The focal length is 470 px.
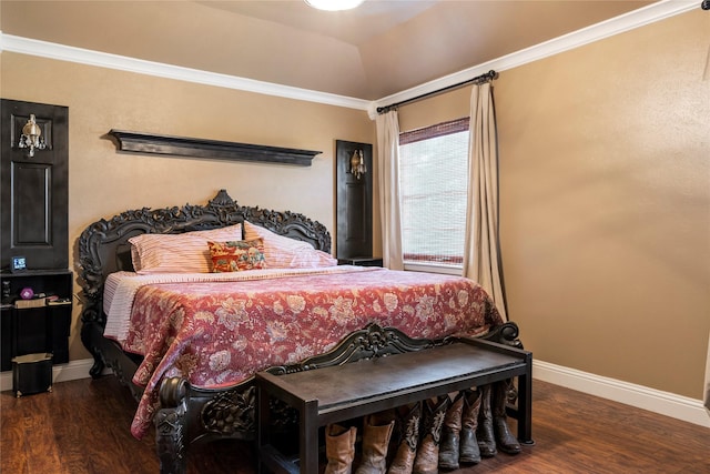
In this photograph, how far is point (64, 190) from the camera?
3604mm

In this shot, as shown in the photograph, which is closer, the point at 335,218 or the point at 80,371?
the point at 80,371

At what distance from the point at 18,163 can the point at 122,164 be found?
70 cm

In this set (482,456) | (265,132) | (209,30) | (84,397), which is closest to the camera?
(482,456)

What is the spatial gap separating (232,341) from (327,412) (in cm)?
56

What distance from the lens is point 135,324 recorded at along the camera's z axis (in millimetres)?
2631

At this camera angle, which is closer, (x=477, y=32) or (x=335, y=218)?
(x=477, y=32)

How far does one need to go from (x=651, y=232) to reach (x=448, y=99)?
220cm

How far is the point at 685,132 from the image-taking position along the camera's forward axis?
2869 millimetres

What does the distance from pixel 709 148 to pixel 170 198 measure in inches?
155

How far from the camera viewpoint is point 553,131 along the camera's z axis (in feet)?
11.8

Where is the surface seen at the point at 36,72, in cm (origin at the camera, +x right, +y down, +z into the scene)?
(-241, -124, 353)

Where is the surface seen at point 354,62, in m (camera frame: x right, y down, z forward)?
(-0.01, -1.71, 4.59)

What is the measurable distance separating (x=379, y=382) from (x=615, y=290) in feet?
6.67

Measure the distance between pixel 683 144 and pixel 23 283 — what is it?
4587 millimetres

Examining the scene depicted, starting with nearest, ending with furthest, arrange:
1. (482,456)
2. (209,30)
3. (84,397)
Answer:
(482,456) → (84,397) → (209,30)

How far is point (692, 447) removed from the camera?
245 centimetres

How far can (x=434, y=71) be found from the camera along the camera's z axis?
4398 millimetres

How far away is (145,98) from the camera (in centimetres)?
397

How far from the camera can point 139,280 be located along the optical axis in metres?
3.00

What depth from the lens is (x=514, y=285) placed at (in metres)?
3.89

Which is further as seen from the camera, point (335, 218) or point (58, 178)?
point (335, 218)

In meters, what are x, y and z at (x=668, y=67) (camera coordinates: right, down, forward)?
(1.97, -1.07, 2.95)
